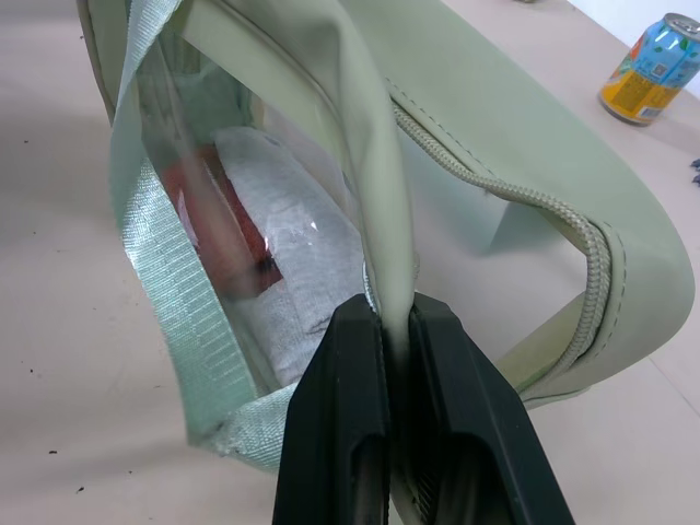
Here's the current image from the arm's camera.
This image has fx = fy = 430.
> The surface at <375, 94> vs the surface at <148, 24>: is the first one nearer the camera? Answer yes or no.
Yes
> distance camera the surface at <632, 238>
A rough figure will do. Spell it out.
Three inches
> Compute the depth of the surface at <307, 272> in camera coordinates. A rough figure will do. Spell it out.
Seven inches
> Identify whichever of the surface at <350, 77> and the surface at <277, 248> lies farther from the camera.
The surface at <277, 248>
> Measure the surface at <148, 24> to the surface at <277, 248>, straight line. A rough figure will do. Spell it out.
Three inches
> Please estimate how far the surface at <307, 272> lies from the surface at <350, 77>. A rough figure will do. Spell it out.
Four inches
